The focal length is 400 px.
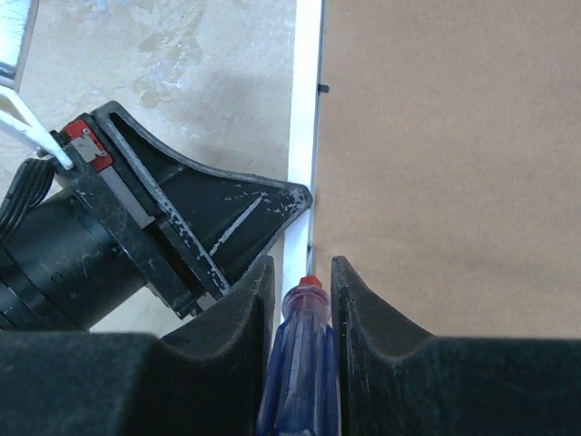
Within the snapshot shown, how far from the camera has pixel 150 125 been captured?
0.281m

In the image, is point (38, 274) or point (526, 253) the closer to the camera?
point (38, 274)

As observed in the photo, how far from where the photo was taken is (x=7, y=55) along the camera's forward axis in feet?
0.450

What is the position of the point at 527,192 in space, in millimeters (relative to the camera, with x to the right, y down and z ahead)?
(132, -14, 212)

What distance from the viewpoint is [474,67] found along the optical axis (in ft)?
0.707

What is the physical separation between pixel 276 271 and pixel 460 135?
0.141m

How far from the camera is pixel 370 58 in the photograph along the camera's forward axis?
230 mm

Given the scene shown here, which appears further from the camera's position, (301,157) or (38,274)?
(301,157)

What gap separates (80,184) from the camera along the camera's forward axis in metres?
0.149

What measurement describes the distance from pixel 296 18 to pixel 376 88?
70mm

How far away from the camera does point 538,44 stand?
0.679 ft

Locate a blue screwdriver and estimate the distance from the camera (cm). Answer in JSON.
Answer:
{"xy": [300, 350], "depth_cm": 11.5}

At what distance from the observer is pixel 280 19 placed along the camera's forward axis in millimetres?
251

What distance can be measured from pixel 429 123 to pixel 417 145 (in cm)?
1.4

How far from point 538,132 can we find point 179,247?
19.7cm

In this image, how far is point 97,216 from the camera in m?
0.153

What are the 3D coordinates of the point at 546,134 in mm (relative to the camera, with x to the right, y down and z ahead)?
(140, -45, 208)

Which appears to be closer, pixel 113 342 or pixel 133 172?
pixel 113 342
